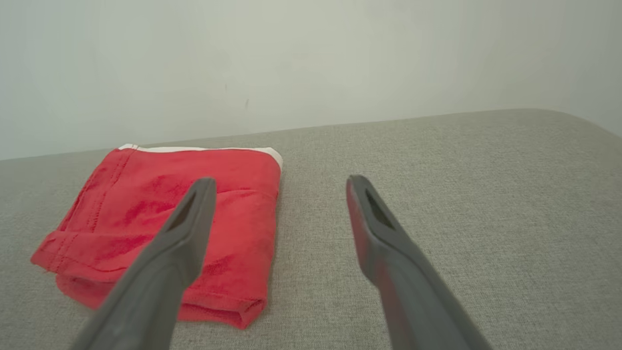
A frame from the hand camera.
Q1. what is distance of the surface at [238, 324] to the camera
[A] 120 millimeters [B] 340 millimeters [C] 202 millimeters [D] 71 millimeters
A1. C

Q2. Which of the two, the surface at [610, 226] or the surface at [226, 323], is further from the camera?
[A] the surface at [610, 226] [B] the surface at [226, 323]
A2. A

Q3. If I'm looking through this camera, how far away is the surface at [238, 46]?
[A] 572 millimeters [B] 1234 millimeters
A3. A

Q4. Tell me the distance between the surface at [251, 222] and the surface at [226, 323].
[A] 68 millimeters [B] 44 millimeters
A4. A

